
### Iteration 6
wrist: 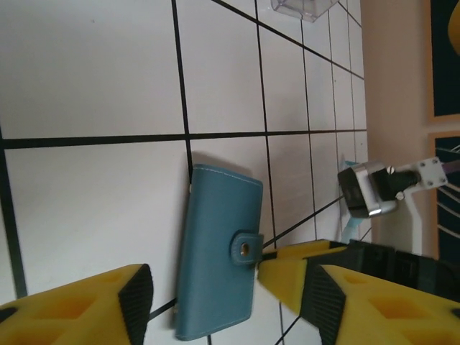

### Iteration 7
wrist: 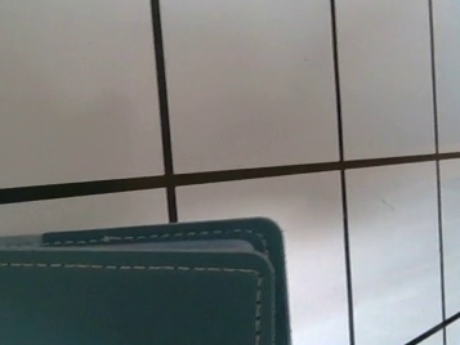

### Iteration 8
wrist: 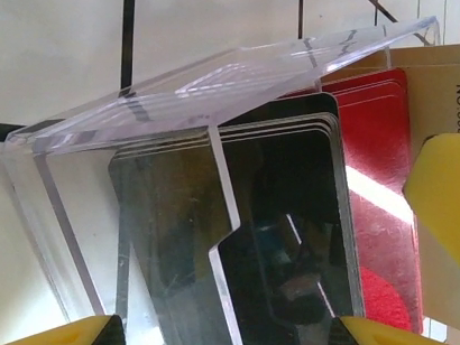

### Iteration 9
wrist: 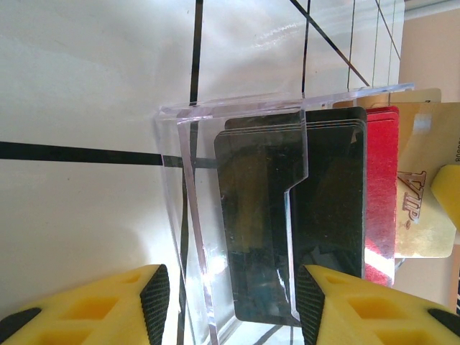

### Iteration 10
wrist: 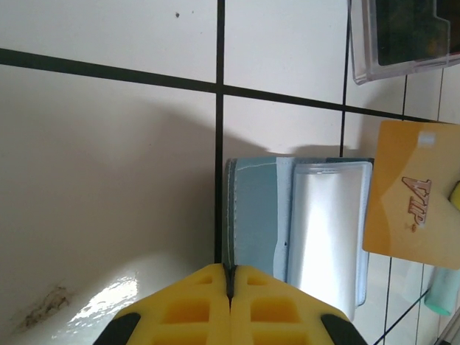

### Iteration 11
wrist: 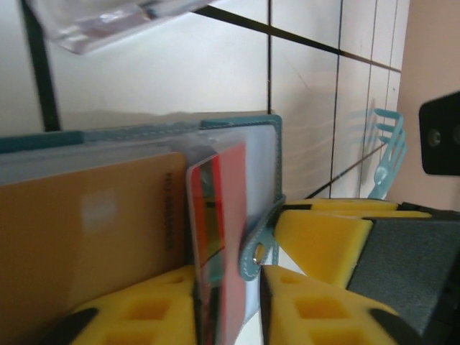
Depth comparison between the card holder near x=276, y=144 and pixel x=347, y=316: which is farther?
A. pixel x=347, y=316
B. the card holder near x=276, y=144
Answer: B.
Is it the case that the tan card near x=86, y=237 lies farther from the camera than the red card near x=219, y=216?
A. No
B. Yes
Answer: A.
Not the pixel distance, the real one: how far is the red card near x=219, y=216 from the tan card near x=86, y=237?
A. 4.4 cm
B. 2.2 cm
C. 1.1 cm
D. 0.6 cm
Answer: A.
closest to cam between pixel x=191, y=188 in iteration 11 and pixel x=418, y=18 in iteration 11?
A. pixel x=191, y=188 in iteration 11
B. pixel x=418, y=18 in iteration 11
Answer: A.
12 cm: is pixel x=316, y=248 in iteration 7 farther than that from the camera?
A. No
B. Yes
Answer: B.
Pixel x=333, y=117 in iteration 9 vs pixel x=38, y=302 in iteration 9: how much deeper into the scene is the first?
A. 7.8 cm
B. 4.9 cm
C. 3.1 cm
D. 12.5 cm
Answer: C.
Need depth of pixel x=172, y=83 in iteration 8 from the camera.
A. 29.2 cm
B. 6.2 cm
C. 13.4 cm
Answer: C.
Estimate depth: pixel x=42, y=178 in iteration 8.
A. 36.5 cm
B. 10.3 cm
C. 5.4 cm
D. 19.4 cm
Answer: B.
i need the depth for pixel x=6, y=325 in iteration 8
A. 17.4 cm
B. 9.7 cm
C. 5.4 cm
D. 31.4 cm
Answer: B.
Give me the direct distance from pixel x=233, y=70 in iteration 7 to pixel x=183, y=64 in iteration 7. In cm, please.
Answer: 2.4 cm
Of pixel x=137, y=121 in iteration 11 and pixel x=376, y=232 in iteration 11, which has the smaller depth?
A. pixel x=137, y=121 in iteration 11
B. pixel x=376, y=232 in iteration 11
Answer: A.
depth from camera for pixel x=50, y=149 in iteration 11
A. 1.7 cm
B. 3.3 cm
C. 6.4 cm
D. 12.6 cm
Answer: C.
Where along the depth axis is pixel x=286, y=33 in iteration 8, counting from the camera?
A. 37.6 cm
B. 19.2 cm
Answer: B.
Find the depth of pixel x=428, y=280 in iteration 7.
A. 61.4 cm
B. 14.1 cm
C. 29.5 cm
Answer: C.
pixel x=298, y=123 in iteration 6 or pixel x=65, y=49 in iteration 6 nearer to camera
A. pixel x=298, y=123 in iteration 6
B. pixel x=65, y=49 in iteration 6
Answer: B.
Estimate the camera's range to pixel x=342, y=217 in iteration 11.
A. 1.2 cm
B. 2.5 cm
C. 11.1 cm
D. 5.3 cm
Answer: C.
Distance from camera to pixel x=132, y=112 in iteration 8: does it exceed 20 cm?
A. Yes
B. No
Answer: B.
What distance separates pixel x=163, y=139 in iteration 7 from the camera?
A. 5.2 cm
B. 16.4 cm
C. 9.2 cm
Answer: B.
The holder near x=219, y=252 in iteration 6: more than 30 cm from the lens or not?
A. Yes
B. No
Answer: B.
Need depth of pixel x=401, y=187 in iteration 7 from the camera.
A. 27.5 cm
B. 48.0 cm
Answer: A.
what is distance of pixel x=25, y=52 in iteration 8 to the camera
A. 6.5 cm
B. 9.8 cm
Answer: B.
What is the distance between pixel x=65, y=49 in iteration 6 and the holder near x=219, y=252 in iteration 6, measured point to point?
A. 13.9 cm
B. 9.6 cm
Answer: A.
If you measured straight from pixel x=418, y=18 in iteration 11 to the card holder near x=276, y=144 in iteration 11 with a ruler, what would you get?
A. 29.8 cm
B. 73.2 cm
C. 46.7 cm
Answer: C.
